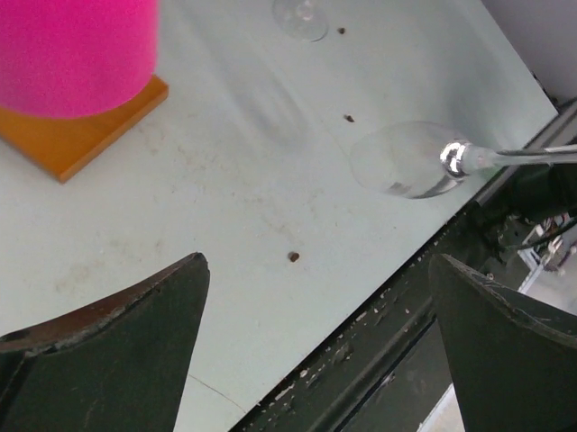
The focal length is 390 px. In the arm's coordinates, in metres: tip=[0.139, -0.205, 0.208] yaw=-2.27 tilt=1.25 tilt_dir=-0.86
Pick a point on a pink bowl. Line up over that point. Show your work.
Pink bowl: pixel (54, 58)
Going straight down, the gripper lands at: (216, 309)
Offset right in the image ≈ -0.095 m
Offset up in the image ≈ 0.059 m
Image right, in the arm's axes = (cos(yaw), sin(yaw)) = (cos(-2.27), sin(-2.27)) = (-0.644, -0.765)
Image up, in the arm's axes = (-sin(yaw), cos(yaw)) = (0.765, -0.644)
Move = offset right * image right + offset up * image up = -0.095 * (-0.644, -0.765) + 0.059 * (0.765, -0.644) = (0.106, 0.035) m
Target = tip + move = (0.139, -0.205) + (0.106, 0.035) = (0.245, -0.170) m
Length of the move = sqrt(0.106^2 + 0.035^2) = 0.112 m
Lined up to begin with (within 0.02 m)? 0.112 >= 0.02, so no
